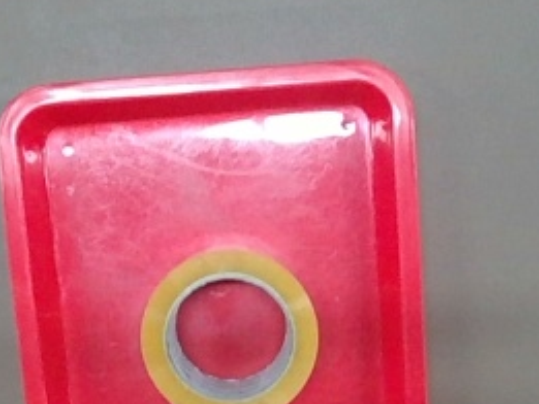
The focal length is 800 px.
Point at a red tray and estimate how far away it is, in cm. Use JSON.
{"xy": [213, 225], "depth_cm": 53.9}
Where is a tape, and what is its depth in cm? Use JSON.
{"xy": [219, 400], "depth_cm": 50.5}
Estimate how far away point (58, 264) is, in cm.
54.3
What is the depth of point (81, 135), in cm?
52.9
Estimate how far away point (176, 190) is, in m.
0.54
